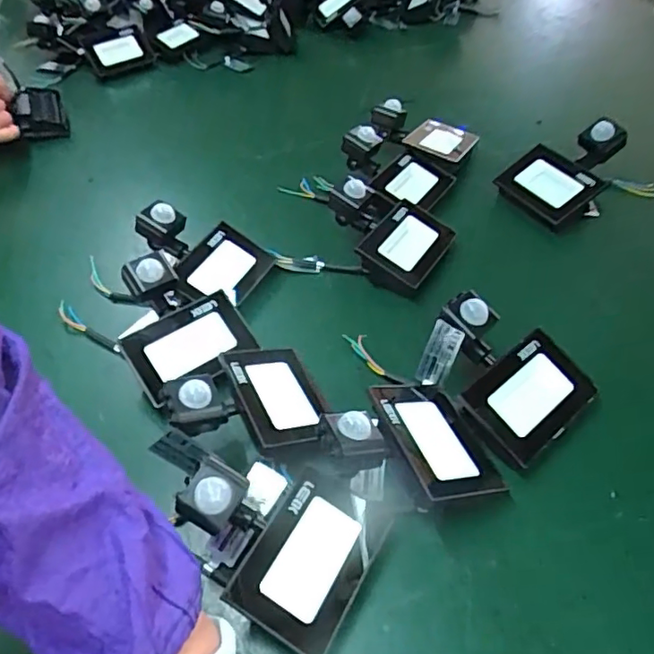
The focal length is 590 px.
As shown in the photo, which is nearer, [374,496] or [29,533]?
[29,533]

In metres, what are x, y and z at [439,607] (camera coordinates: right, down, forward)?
(0.076, 0.189, 0.399)

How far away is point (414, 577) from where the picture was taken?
40.9cm

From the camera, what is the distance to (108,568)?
274mm

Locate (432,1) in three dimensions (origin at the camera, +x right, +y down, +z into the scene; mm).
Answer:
(190, -588, 1070)

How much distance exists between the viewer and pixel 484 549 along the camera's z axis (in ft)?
1.385

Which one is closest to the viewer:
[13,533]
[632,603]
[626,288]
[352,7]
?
[13,533]

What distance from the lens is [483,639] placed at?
1.273ft

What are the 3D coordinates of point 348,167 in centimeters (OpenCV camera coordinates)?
(2.6, -19.2, 71.2)

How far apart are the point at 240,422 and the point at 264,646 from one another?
0.534 ft

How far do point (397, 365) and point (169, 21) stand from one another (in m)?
0.867

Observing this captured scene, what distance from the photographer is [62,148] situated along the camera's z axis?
2.864 feet

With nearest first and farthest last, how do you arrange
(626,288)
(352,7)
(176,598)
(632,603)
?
(176,598), (632,603), (626,288), (352,7)

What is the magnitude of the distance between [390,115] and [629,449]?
0.493 m

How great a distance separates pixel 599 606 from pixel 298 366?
0.290 metres

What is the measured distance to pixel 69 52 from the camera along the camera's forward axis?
3.440 ft

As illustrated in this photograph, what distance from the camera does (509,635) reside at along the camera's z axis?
389mm

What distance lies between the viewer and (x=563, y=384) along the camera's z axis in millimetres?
493

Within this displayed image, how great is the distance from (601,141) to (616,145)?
0.065ft

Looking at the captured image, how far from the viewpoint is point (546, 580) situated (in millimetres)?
409

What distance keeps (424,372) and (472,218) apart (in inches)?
10.47

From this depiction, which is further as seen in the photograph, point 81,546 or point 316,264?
point 316,264

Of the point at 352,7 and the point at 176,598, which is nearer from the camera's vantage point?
the point at 176,598
